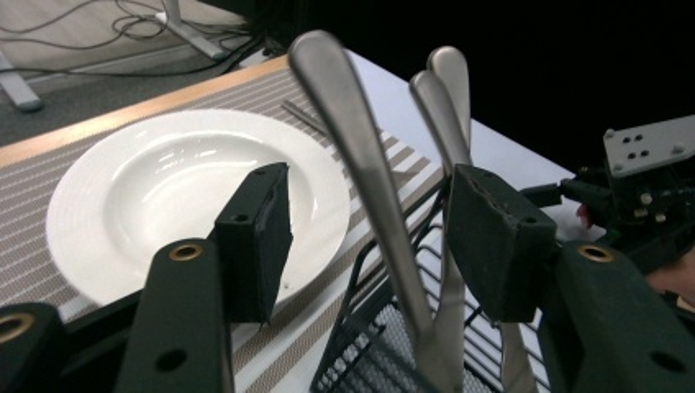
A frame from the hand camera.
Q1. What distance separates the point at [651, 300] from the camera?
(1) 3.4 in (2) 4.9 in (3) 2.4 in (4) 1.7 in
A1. (3) 2.4 in

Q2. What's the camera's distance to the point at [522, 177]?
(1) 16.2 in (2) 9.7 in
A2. (1) 16.2 in

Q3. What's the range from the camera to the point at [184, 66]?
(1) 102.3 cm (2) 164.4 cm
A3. (2) 164.4 cm

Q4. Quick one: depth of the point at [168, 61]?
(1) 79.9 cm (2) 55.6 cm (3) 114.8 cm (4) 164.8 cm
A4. (4) 164.8 cm

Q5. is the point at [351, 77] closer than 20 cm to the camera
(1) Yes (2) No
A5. (1) Yes

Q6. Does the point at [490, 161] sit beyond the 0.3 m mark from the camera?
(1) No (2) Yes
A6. (2) Yes

